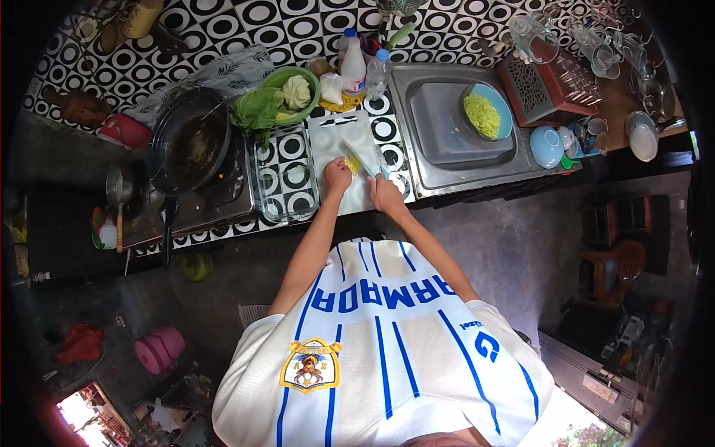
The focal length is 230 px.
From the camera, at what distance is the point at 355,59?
0.512 metres

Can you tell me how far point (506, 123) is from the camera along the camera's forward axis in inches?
24.78

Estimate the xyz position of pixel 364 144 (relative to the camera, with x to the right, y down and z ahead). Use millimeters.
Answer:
(26, -229, 702)

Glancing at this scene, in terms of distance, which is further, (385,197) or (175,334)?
(175,334)

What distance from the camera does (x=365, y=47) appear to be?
553 mm

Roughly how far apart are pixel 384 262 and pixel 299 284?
0.554 ft

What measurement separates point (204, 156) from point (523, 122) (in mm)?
1150

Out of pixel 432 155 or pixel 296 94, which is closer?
pixel 296 94

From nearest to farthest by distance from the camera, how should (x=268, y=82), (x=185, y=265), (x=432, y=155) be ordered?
(x=268, y=82)
(x=432, y=155)
(x=185, y=265)

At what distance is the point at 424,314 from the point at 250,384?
9.13 inches

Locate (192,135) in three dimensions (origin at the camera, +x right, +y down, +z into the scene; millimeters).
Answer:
(-498, -248, 533)

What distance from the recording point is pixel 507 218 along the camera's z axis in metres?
1.591

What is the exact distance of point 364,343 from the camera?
0.770 ft

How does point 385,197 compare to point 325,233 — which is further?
point 385,197

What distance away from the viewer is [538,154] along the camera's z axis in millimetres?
722

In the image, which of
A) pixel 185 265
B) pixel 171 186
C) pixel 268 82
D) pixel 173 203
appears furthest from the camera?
pixel 185 265

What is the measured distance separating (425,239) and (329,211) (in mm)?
230

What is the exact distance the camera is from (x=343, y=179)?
0.592 meters

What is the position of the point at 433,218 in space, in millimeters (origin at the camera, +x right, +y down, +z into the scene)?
(543, 14, 1557)

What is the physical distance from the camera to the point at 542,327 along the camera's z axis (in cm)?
156.7

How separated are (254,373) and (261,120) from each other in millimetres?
565

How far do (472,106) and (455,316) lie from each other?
674 millimetres

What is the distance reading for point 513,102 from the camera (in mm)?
697
